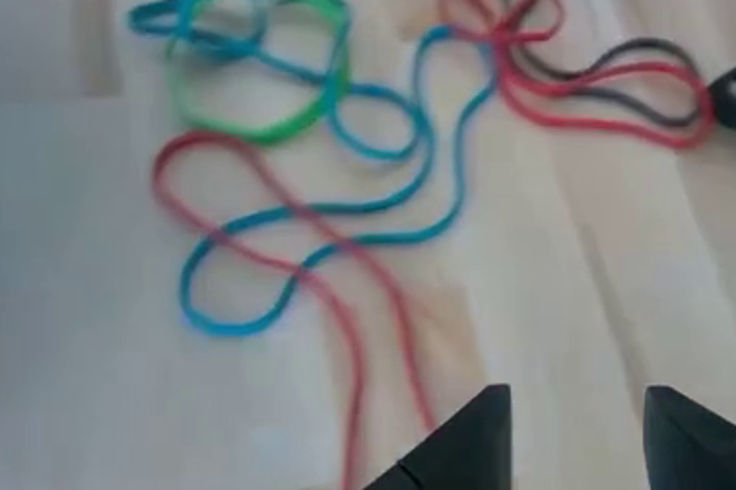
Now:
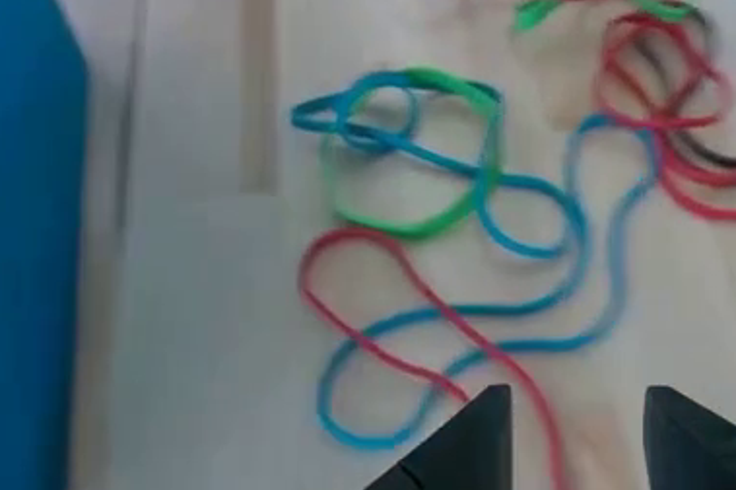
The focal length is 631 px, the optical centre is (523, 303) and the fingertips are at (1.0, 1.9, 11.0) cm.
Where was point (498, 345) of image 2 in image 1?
[350, 239]
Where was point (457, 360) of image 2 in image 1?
[312, 253]
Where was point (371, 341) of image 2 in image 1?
[229, 238]
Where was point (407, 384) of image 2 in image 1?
[267, 276]
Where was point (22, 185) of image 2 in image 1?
out of view
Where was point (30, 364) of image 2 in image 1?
out of view
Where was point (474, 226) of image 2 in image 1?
[325, 131]
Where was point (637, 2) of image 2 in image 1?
out of view
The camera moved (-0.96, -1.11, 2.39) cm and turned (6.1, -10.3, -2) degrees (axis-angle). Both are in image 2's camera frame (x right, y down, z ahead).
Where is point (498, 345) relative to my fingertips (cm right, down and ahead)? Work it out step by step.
Same point in image 1: (350, 239)
Lens distortion: small
Without the rotation = (350, 239) rotated by (-6.1, 10.3, 2) degrees = (469, 304)
Disparity in y = 304 − 345 = -41 px
Pixels from centre = 304 − 303 = 1 px
Depth = (focal length × move down − pixels from centre × move ahead) ÷ disparity = (631 × (-1.11) − 1 × 2.39) ÷ (-41) = (-700.41 − 2.39) ÷ (-41) = -702.8 ÷ (-41) = 17.1 cm
Right of the camera = (x − centre x) × depth ÷ focal length = (498 − 523) × 17.1 ÷ 631 = -0.7 cm
Down from the camera = (y − centre y) × depth ÷ focal length = (345 − 303) × 17.1 ÷ 631 = 1.1 cm
From the fingertips = (right, down, depth) − fingertips = (-0.7, 1.1, 17.1) − (1.0, 1.9, 11.0) = (-1.7, -0.8, 6.1) cm
Would closing now pinch that exact spot? no
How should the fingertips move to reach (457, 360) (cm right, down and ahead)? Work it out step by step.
Same point in image 1: (312, 253)
Lens distortion: small
Without the rotation = (312, 253) rotated by (-6.1, 10.3, 2) degrees = (433, 316)
Disparity in y = 316 − 360 = -44 px
Pixels from centre = 316 − 303 = 13 px
Depth = (focal length × move down − pixels from centre × move ahead) ÷ disparity = (631 × (-1.11) − 13 × 2.39) ÷ (-44) = (-700.41 − 31.07) ÷ (-44) = -731.48 ÷ (-44) = 16.6 cm
Right of the camera = (x − centre x) × depth ÷ focal length = (457 − 523) × 16.6 ÷ 631 = -1.7 cm
Down from the camera = (y − centre y) × depth ÷ focal length = (360 − 303) × 16.6 ÷ 631 = 1.5 cm
From the fingertips = (right, down, depth) − fingertips = (-1.7, 1.5, 16.6) − (1.0, 1.9, 11.0) = (-2.7, -0.4, 5.6) cm
Would closing now pinch that exact spot? no
